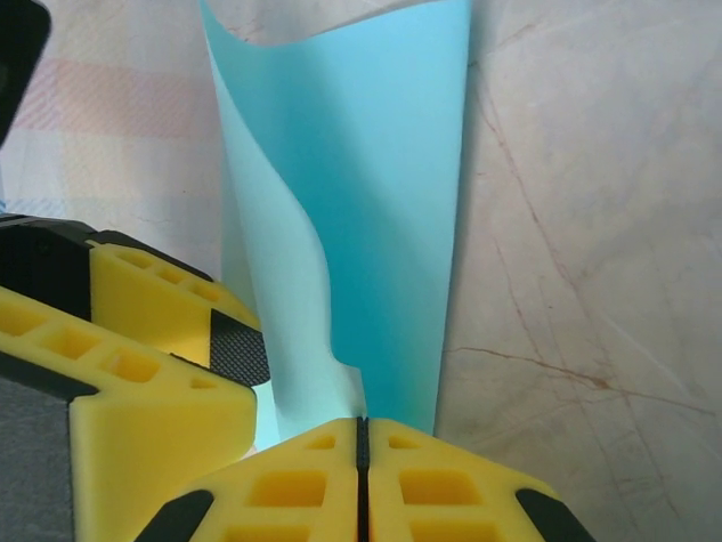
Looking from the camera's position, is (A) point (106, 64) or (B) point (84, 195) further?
(B) point (84, 195)

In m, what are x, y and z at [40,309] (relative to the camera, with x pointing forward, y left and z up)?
(0.092, 0.067, -0.008)

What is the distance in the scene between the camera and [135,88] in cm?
19.1

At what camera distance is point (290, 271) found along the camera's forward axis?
118 mm

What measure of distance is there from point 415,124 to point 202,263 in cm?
10.8

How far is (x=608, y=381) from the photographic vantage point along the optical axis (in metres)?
0.070

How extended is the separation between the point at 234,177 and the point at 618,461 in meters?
0.119

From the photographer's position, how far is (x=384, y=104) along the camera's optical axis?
9.2 cm

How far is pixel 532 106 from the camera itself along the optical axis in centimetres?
7.3

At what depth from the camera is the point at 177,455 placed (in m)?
0.090

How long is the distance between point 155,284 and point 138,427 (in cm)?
5.9

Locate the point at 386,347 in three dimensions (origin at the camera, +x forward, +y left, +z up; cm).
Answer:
(10.1, -0.6, -1.7)

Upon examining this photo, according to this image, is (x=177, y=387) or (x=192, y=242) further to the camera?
(x=192, y=242)

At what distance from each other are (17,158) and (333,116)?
451mm

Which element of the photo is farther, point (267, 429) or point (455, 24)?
point (267, 429)

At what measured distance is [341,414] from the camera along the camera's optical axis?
0.111m

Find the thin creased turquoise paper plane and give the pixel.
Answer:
(386,226)

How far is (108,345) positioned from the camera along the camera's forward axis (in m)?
0.092
